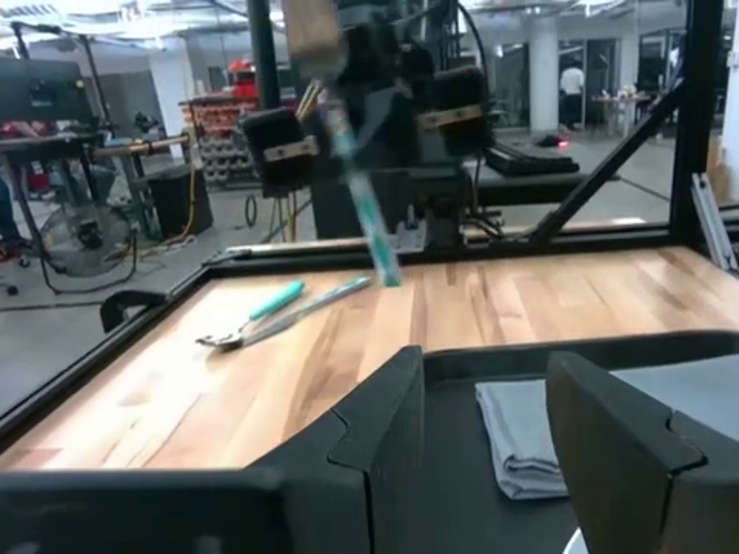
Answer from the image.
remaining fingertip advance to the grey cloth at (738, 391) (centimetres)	22.6
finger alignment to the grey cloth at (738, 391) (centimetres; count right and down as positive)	(+21.3, +14.9)
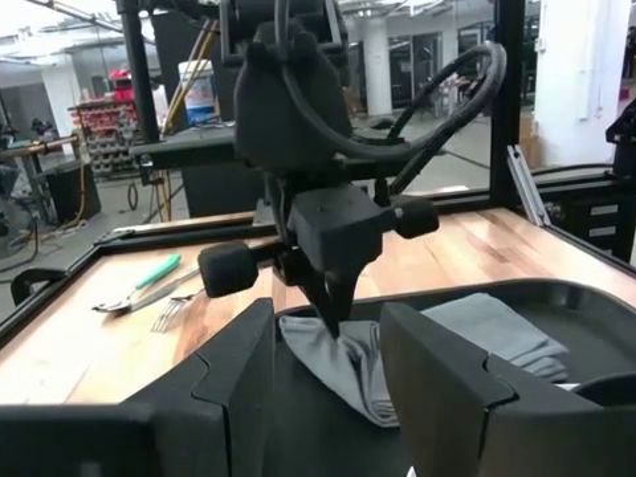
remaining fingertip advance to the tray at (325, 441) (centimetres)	14.4
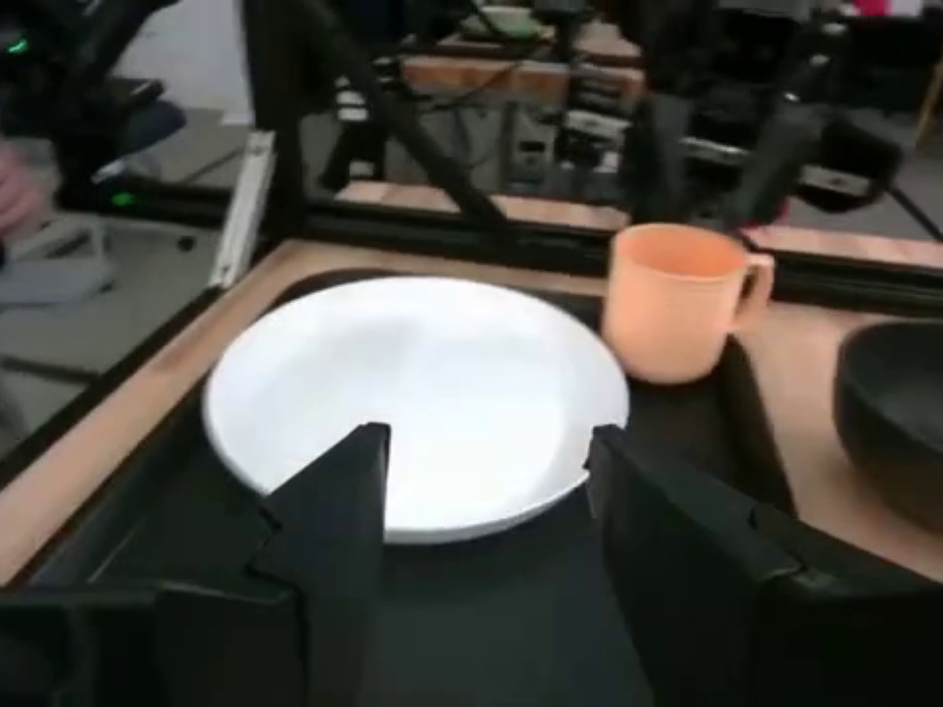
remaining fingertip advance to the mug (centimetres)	29.0
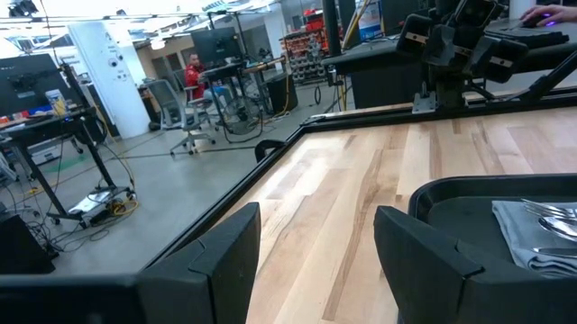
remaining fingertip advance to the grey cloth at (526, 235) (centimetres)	15.4
